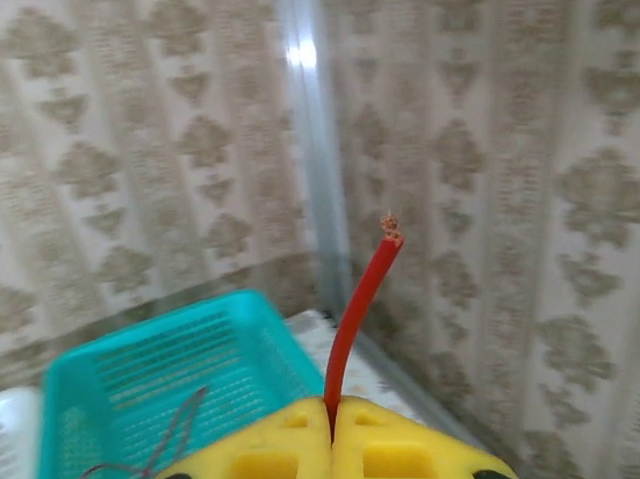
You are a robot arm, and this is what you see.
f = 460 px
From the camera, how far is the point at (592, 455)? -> 14.8 inches
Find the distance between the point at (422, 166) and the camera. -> 18.4 inches
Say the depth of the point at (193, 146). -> 22.7 inches
